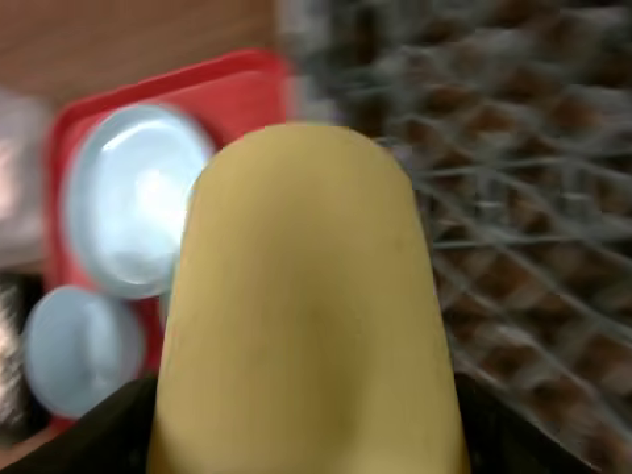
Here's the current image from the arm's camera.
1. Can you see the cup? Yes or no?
yes
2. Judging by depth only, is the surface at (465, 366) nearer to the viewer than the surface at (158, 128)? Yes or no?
yes
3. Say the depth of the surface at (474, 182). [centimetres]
30.7
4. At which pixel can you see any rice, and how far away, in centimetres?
not in the image
